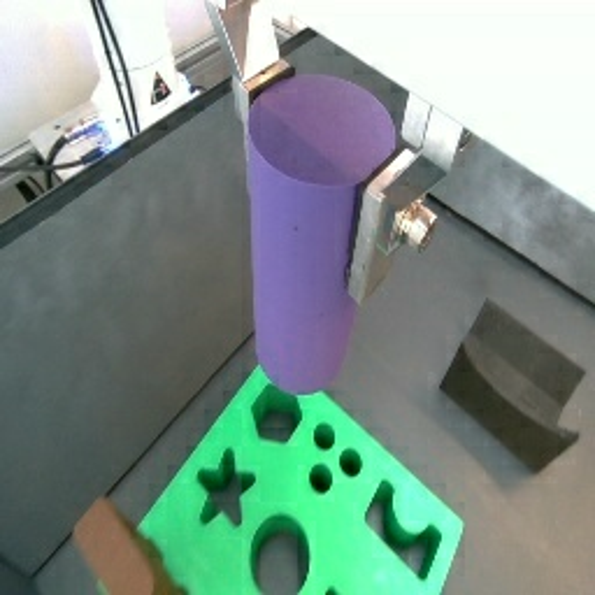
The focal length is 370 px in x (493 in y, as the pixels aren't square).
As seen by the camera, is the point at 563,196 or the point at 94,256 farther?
the point at 563,196

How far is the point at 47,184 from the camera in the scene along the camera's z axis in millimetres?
624

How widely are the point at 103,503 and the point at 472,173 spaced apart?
578mm

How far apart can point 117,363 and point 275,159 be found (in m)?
0.34

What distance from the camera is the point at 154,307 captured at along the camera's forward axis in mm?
407

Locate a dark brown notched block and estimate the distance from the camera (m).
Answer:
(519, 384), 0.436 m

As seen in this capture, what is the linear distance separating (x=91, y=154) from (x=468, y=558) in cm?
65.8

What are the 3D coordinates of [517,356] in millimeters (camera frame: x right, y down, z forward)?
(279, 52, 444)

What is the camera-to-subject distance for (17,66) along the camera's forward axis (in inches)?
25.84

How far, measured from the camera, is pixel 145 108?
0.54m

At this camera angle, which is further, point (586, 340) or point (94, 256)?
point (586, 340)

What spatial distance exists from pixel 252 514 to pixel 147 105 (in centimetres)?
45.6

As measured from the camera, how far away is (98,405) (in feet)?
1.24

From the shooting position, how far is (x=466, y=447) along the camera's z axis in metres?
0.41

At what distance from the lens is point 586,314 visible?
0.49 metres

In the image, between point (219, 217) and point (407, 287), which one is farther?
point (407, 287)

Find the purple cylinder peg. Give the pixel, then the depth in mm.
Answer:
(303,270), 135 mm

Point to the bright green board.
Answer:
(242,426)

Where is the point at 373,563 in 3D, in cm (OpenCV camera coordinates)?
(7.1, 17.0, 31.1)

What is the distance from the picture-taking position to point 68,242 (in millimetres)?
361
